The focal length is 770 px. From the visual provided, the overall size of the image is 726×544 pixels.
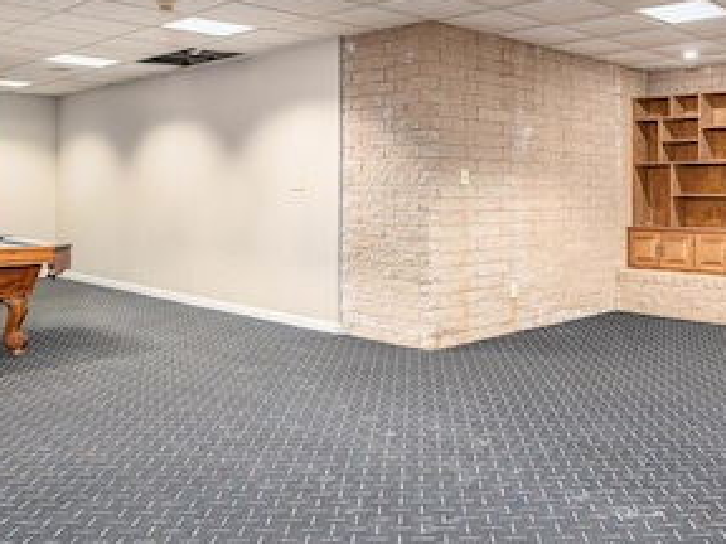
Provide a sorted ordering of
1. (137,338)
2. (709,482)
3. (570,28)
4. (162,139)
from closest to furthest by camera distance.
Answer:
(709,482)
(570,28)
(137,338)
(162,139)

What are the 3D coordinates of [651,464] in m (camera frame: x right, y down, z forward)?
(1.42, 0.95, 3.71)

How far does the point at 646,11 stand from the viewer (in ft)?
18.2

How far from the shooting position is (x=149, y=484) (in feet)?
13.0

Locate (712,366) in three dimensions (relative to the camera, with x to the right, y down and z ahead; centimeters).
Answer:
(265, 74, 559)

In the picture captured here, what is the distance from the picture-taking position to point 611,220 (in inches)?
323

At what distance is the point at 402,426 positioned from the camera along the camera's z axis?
15.1 feet

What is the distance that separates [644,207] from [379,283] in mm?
3531

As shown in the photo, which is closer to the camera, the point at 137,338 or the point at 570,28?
the point at 570,28

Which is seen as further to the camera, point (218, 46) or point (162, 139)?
point (162, 139)

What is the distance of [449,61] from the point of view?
21.5 feet

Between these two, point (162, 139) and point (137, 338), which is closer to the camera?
point (137, 338)

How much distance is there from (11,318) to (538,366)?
13.9 feet

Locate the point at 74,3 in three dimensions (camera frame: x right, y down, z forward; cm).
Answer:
(-214, -209, 637)

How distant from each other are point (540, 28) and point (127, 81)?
6.30 meters

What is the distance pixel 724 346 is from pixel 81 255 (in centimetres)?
919

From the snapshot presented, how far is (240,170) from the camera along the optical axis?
28.4ft

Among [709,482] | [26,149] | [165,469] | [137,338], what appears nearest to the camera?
[709,482]

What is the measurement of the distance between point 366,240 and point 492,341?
1449 millimetres

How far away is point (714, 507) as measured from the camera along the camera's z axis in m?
3.18

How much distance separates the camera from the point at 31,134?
41.8ft

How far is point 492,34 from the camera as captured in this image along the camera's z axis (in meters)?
6.77

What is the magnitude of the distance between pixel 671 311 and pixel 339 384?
3969 mm
